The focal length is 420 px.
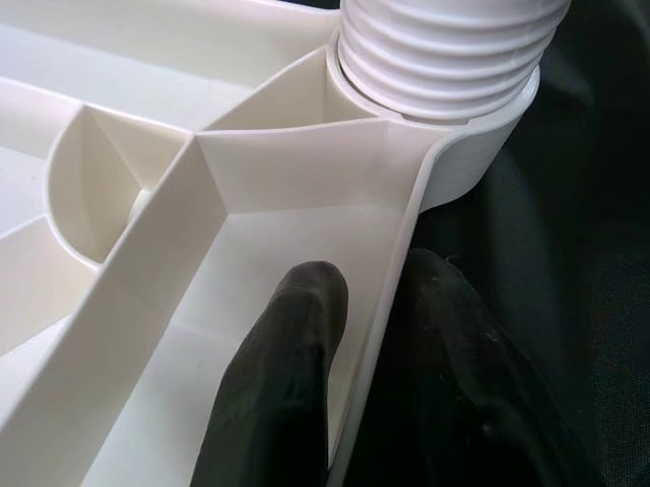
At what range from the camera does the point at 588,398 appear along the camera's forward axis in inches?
3.87

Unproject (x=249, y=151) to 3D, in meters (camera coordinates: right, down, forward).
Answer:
(-0.022, -0.025, 0.111)

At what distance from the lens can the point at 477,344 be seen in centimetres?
6.1

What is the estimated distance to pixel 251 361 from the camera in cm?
6.2

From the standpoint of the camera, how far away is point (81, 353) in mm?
92

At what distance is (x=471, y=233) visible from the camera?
4.80 inches

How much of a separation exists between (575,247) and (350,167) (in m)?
0.07

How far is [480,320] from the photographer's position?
0.07 meters

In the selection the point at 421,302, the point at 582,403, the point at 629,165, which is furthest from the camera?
the point at 629,165

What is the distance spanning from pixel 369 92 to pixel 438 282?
0.05m

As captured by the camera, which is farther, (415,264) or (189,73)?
(189,73)

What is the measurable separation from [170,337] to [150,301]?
0.042 feet

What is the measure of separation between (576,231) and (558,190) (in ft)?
0.05

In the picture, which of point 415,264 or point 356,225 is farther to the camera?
point 356,225

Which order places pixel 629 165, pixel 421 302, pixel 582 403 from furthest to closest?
pixel 629 165 → pixel 582 403 → pixel 421 302

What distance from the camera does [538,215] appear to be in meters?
0.12

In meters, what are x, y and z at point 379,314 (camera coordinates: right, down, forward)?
(0.008, 0.012, 0.072)

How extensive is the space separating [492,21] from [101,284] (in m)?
0.10

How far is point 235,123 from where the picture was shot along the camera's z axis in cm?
11.8

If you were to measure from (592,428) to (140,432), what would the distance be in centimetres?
10.8

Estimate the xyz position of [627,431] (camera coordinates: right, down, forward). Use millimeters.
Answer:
(68, 43, 94)

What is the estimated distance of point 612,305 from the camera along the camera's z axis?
4.35 inches

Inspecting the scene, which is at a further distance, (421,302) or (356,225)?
(356,225)
